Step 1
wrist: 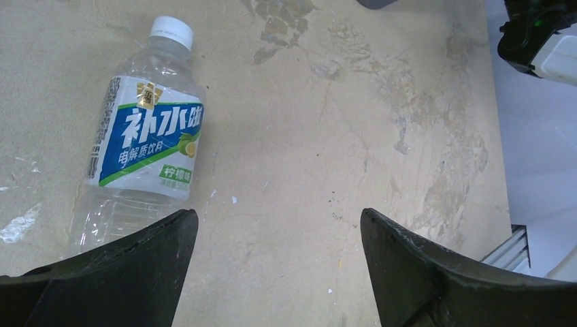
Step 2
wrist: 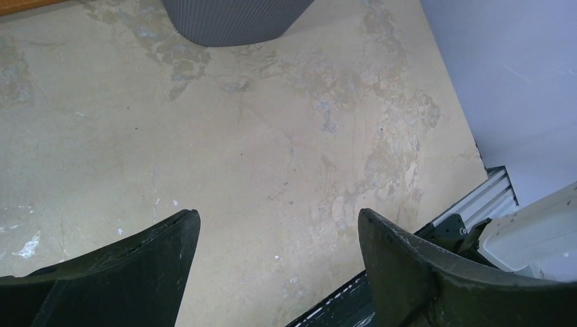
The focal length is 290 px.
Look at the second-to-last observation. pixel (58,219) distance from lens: 21 centimetres.
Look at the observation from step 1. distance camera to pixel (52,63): 21 centimetres.
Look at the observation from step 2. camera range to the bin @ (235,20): 37 centimetres.
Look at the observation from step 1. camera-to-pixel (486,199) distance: 58 centimetres.
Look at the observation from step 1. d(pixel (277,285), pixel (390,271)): 23 centimetres.
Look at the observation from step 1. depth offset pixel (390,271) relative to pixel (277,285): -20 centimetres.
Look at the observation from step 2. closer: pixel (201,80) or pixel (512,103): Pixel (201,80).
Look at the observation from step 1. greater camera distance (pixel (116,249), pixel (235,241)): Pixel (235,241).
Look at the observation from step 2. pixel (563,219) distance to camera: 30 centimetres.
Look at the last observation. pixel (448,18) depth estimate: 63 centimetres.
